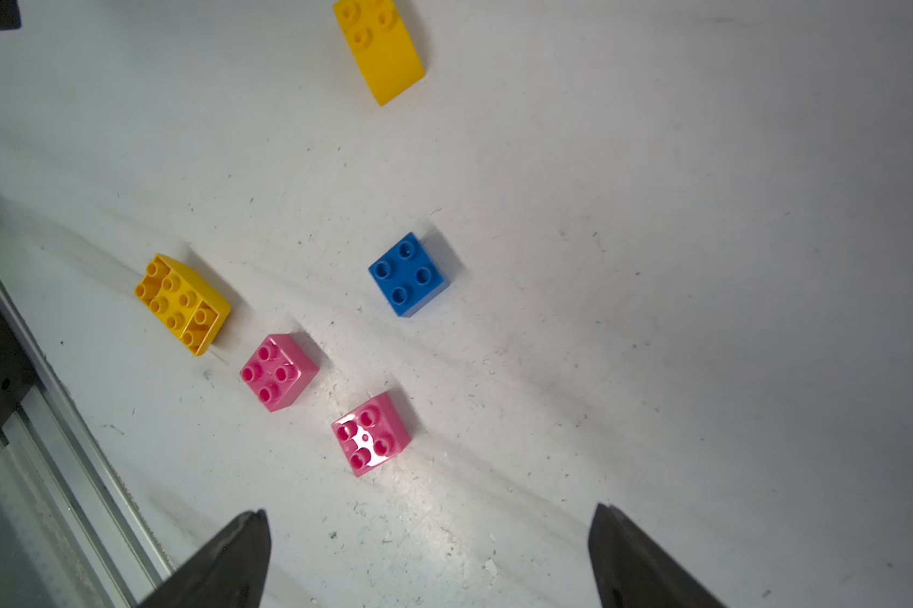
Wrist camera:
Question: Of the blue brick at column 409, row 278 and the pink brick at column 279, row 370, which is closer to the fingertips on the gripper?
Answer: blue brick

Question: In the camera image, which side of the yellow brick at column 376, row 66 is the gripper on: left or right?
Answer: right

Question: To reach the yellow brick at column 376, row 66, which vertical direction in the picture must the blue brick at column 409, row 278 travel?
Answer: up

